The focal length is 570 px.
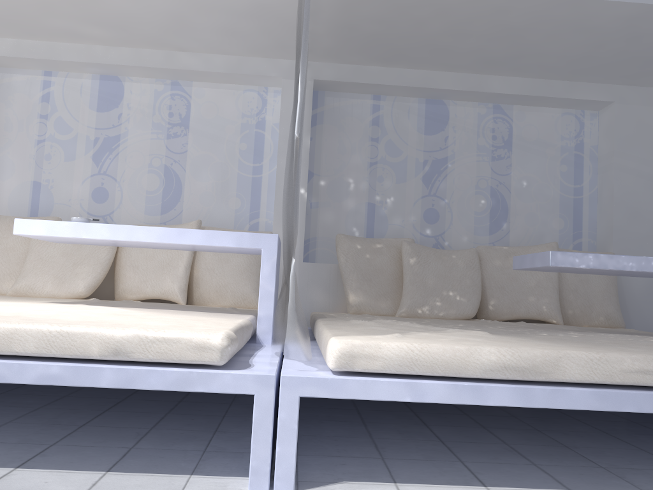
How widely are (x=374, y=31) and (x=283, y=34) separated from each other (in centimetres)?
53

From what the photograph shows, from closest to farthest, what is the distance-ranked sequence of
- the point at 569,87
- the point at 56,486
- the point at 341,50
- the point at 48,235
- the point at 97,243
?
the point at 56,486, the point at 48,235, the point at 97,243, the point at 341,50, the point at 569,87

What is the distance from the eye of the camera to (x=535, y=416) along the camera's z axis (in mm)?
2644

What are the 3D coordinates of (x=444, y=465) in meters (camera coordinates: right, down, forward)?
(0.37, 0.70, 1.79)

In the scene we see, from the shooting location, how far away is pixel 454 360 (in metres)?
1.53

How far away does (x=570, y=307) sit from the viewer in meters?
3.45

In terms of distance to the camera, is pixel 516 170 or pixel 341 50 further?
pixel 516 170

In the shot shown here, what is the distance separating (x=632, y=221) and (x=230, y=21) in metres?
2.81

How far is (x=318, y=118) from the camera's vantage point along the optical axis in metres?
3.83

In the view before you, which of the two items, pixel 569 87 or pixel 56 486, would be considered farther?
pixel 569 87

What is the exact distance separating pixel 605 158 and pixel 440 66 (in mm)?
1299

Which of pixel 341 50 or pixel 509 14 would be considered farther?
pixel 341 50

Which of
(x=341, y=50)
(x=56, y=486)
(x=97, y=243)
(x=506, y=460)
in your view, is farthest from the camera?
(x=341, y=50)

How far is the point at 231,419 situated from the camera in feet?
7.36

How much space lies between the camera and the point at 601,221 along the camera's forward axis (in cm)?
382

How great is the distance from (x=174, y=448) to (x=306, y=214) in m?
2.18

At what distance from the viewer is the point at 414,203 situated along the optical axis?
3823 millimetres

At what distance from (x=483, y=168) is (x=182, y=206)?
2.05m

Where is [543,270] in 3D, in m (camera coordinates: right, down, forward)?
(1.03, 0.12, 2.68)

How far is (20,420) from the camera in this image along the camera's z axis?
204 centimetres

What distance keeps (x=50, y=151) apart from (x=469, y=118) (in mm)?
2815

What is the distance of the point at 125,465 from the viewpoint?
1.61m

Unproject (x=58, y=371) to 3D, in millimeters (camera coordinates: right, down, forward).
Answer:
(-695, 328, 1467)
